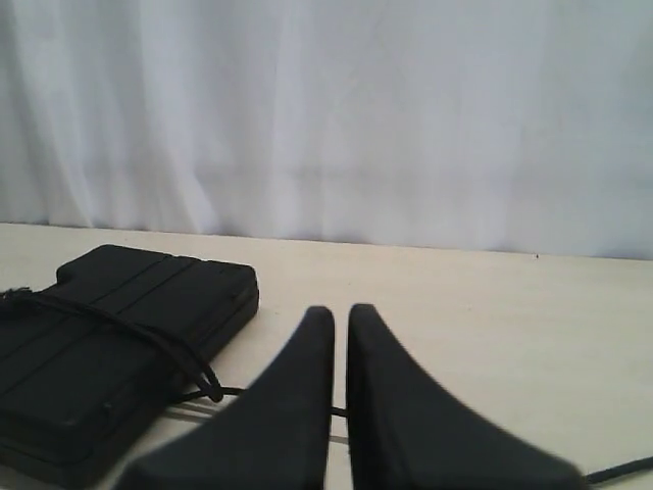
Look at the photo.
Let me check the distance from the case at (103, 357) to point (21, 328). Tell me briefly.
~0.100 m

